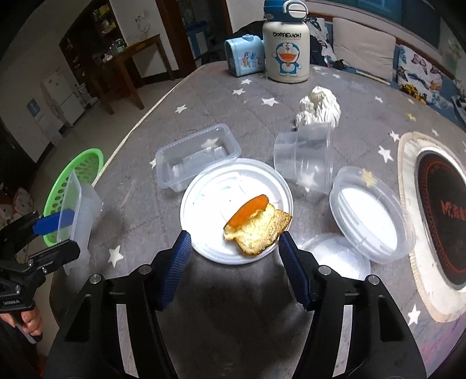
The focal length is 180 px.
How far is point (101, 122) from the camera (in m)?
1.958
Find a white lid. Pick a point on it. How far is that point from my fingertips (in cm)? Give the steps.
Where the fingertips would meet: pixel (236, 238), depth ≈ 12.9 cm
White lid: pixel (209, 201), depth ≈ 16.5 cm
Ahead = object depth - fingertip depth = 16.5 - 12.9 = 3.6 cm
Right of the fingertips ≈ -2.4 cm
Down from the fingertips ≈ -2.5 cm
Distance = √(ahead² + right² + down²) = √(3.6² + (-2.4)² + (-2.5)²) = 5.0 cm
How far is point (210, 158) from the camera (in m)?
0.209
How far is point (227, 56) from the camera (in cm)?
31.4
